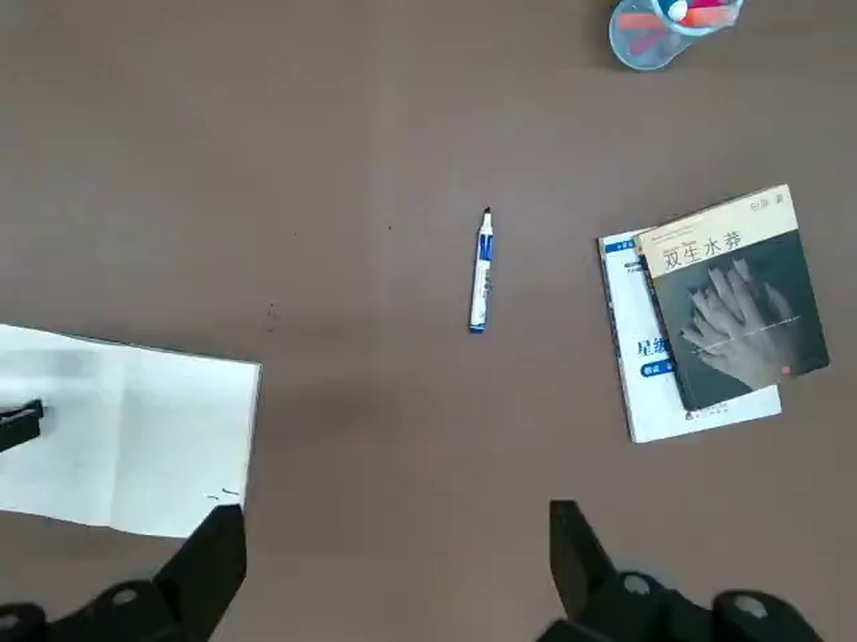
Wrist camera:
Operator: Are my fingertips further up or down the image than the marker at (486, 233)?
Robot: In the image, the fingertips appear further down.
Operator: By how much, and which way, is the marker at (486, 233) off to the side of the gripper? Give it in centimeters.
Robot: About 6.8cm to the right.
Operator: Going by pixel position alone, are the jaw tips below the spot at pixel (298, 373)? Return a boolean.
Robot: True.
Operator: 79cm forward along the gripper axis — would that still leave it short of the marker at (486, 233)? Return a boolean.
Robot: False
